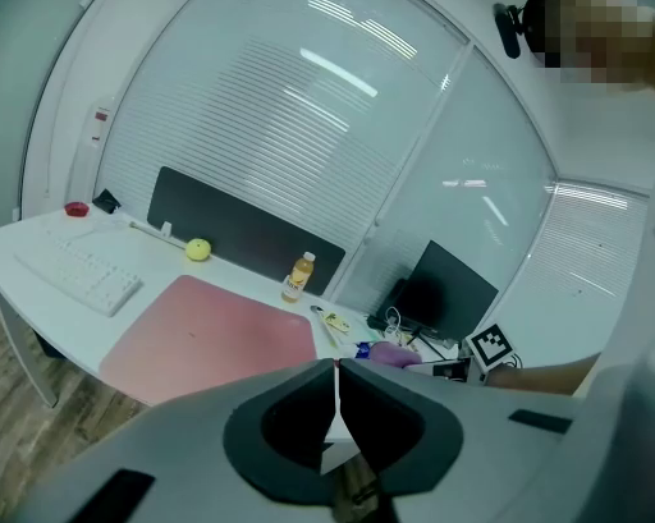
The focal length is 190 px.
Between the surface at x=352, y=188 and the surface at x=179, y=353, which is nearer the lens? Between the surface at x=352, y=188 and the surface at x=179, y=353, the nearer to the camera turns out to be the surface at x=179, y=353.
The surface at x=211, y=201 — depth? Measured from the camera, the surface at x=211, y=201 is 62.7 cm away.
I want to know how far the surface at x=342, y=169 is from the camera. The estimated depth of the surface at x=342, y=169 from the camera is 70.2 cm.
